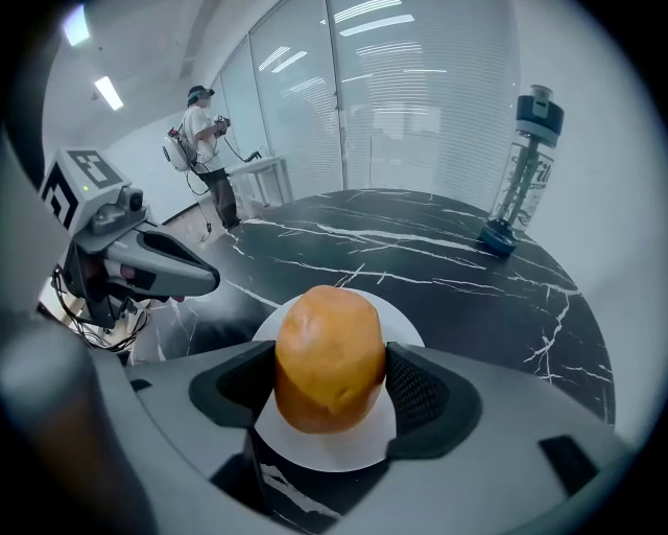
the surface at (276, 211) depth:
367 mm
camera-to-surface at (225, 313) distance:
165 mm
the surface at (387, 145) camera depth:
656 mm
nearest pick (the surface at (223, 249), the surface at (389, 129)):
the surface at (223, 249)
